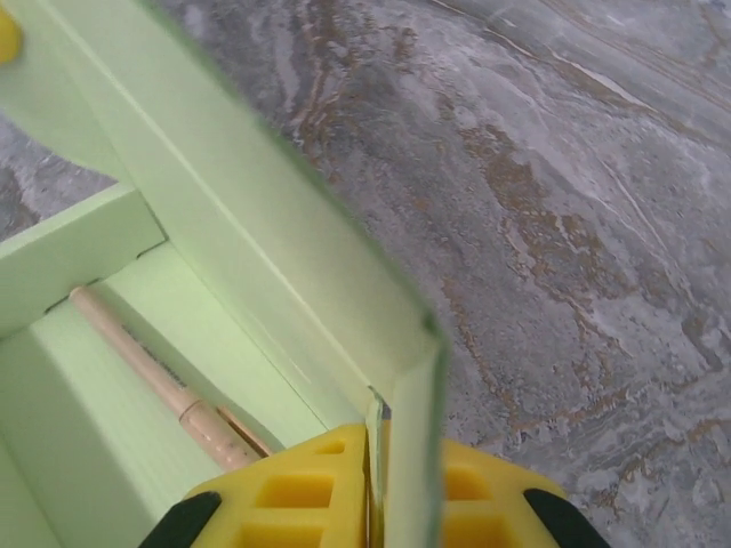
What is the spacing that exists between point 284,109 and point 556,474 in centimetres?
23.3

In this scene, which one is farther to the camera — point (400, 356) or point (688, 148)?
point (688, 148)

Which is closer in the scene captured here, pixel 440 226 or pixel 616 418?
pixel 616 418

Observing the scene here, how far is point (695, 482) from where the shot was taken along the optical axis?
0.18 meters

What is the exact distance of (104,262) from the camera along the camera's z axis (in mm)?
209

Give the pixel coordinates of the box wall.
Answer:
(241, 218)

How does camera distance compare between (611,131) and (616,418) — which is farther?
(611,131)

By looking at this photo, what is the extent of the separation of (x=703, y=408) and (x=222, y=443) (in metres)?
0.21

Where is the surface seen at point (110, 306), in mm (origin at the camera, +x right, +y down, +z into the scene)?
(-122, 15, 210)

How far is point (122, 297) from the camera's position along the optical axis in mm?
212

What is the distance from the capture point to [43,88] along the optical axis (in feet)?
0.48

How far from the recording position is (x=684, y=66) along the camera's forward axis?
0.28 metres

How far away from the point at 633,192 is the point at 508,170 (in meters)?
0.07

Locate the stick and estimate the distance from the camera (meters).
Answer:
[150,365], 0.196 meters

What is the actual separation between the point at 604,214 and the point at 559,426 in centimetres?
11.5

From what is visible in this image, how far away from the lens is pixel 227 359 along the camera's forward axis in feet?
0.66

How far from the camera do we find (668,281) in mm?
219

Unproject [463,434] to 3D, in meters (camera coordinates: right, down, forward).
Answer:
(0.041, 0.068, 0.190)

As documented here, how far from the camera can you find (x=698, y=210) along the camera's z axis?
0.771 feet
